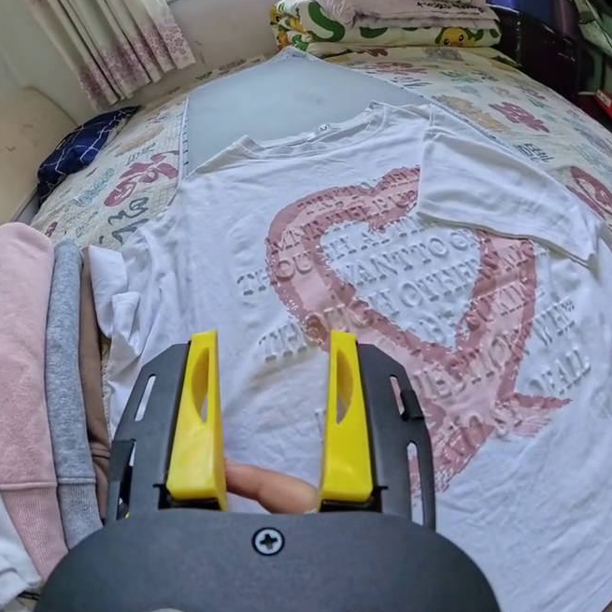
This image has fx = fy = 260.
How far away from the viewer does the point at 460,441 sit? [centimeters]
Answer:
Estimated at 29.1 cm.
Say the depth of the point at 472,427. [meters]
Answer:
The point at 472,427 sits about 0.297 m away.
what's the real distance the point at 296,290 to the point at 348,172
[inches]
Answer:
I get 14.6 in.
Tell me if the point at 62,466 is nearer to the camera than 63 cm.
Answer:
Yes.
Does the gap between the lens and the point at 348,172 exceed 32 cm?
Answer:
Yes.
